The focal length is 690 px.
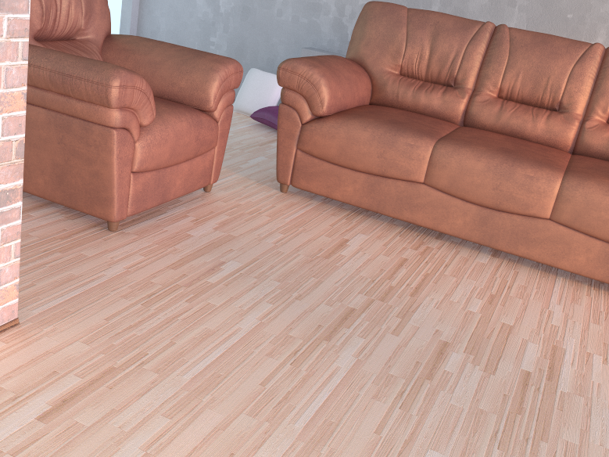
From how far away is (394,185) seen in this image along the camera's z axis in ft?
10.5

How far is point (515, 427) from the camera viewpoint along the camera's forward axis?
1891 mm

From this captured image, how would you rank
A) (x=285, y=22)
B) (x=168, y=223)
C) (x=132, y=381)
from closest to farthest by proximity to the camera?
1. (x=132, y=381)
2. (x=168, y=223)
3. (x=285, y=22)

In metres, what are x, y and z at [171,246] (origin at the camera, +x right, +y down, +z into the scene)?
(-0.50, 0.07, 2.60)

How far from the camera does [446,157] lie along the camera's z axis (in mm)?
3050

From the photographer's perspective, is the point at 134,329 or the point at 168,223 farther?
the point at 168,223

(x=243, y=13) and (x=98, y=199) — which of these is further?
(x=243, y=13)

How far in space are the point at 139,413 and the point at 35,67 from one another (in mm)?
1376

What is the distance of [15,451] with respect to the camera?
4.82ft

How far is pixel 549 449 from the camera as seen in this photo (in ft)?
5.99

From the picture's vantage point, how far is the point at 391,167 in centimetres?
315

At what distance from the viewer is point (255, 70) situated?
5033mm

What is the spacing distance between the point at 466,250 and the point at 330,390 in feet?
4.79

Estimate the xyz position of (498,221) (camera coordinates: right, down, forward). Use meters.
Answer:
(0.85, -0.03, 3.04)

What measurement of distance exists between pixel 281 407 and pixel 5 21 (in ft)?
3.74

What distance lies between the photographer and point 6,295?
1.85 meters

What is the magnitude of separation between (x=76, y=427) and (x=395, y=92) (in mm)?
2606

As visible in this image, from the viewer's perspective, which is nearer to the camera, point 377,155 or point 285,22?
point 377,155

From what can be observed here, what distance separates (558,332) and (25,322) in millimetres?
1796

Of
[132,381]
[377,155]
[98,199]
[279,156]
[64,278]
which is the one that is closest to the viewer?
[132,381]

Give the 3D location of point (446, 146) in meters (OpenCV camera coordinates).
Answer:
(0.63, -0.36, 3.07)

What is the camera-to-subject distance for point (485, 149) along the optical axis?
306cm

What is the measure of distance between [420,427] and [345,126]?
1.72 metres
